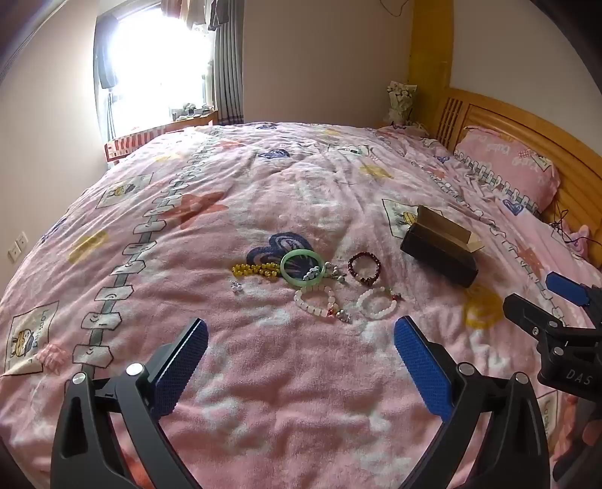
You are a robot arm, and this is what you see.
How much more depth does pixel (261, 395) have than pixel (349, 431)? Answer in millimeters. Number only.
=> 30
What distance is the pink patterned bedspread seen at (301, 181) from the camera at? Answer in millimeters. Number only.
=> 622
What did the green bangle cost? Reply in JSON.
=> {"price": null, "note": "can't tell from the photo"}
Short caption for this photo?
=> Bracelets and an open box on a bed
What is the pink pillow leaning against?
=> The pink pillow is leaning against the wooden headboard.
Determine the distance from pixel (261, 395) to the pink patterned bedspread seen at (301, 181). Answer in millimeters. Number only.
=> 545
